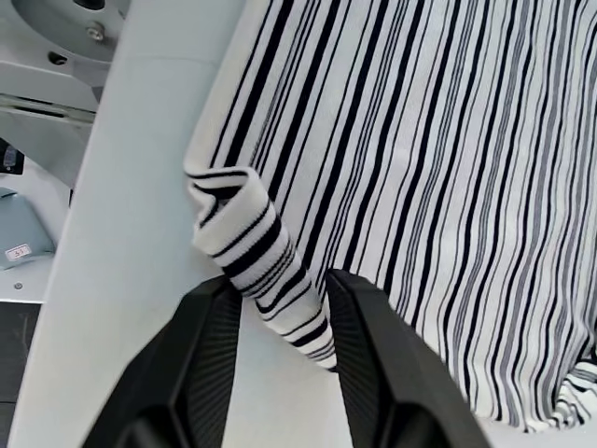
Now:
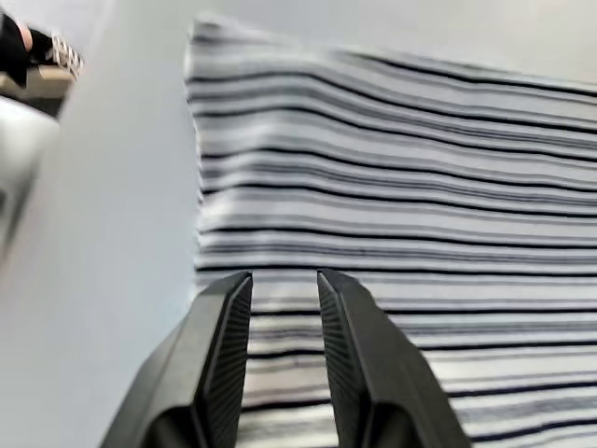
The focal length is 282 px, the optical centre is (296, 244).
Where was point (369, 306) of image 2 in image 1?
on the gripper
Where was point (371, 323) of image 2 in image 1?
on the gripper
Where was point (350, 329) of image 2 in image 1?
on the gripper
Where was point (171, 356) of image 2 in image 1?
on the gripper
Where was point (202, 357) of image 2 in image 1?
on the gripper
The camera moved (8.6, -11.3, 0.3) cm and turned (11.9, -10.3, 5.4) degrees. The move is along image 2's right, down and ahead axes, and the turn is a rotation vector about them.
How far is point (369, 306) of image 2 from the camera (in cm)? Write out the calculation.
Same point in image 1: it moves with the camera, so can't triangulate
Estimated depth ≈ 7.2 cm
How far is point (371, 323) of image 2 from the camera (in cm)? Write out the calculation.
Same point in image 1: it moves with the camera, so can't triangulate
Estimated depth ≈ 6.8 cm
